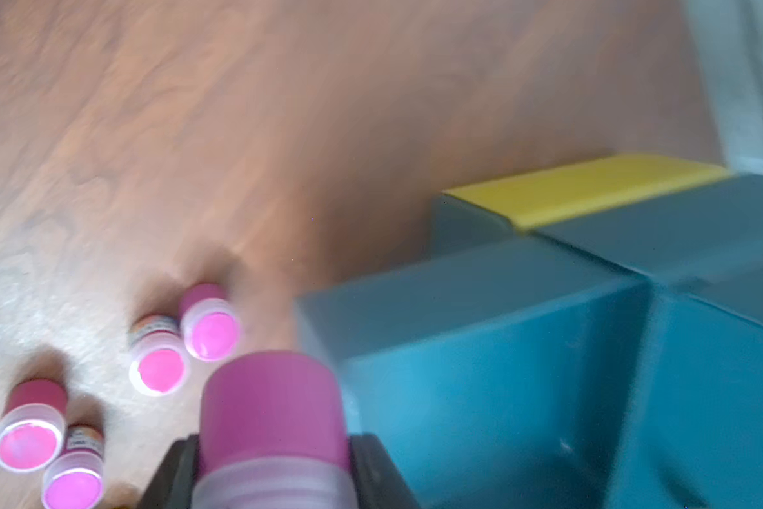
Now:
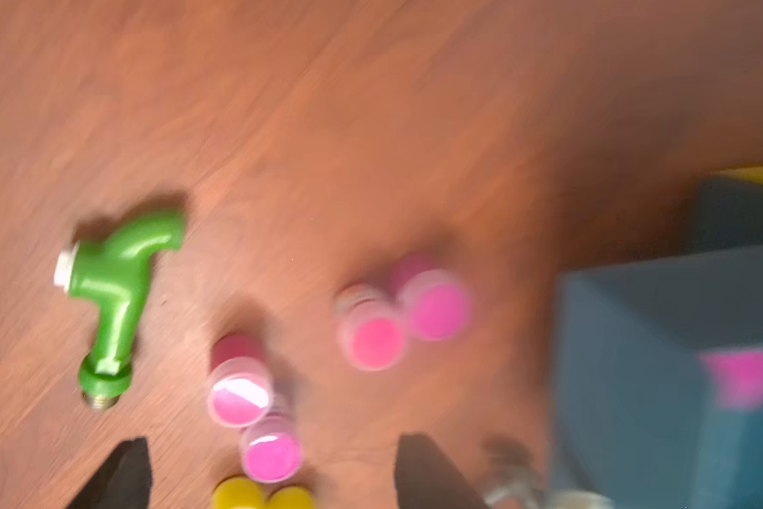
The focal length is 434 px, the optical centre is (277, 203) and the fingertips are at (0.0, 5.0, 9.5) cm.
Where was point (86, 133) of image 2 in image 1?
out of view
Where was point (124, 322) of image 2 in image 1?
out of view
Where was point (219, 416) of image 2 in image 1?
[7, 464]
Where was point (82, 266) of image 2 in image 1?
out of view
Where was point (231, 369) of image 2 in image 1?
[16, 418]
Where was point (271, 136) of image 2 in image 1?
[40, 191]
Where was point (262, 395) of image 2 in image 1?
[52, 436]
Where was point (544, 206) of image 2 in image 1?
[311, 230]
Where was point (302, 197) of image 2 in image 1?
[82, 244]
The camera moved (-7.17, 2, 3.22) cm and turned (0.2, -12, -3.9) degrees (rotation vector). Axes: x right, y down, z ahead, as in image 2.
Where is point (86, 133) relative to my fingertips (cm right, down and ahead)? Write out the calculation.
Same point in image 1: out of view, so can't triangulate
Depth by eye ≈ 20.9 cm
Right of the camera ≈ -9.2 cm
Down from the camera ≈ -3.2 cm
Offset = (right, down, depth) - fingertips = (-9.2, -3.2, 20.9) - (0.0, 5.0, 9.5) = (-9.2, -8.2, 11.4) cm
Between the fingers? no
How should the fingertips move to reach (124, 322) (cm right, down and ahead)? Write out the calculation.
Same point in image 1: out of view, so can't triangulate
Depth by eye ≈ 22.0 cm
Right of the camera ≈ -7.7 cm
Down from the camera ≈ 5.6 cm
Offset = (right, down, depth) - fingertips = (-7.7, 5.6, 22.0) - (0.0, 5.0, 9.5) = (-7.7, 0.6, 12.5) cm
Between the fingers? no
